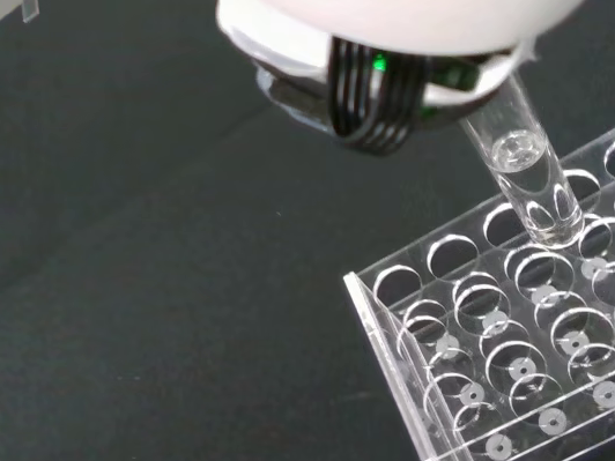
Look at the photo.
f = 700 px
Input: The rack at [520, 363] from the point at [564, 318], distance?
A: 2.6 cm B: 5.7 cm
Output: A
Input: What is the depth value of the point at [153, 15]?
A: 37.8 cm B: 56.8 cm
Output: B
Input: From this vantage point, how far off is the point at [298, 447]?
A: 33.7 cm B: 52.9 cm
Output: A
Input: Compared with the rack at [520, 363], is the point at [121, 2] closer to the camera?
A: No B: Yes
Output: A
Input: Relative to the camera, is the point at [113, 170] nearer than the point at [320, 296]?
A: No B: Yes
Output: A
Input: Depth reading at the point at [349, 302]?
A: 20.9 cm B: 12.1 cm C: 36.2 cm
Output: C
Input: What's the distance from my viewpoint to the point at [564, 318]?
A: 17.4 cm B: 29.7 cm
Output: B
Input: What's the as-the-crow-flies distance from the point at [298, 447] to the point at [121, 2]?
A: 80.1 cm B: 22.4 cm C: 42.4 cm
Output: C
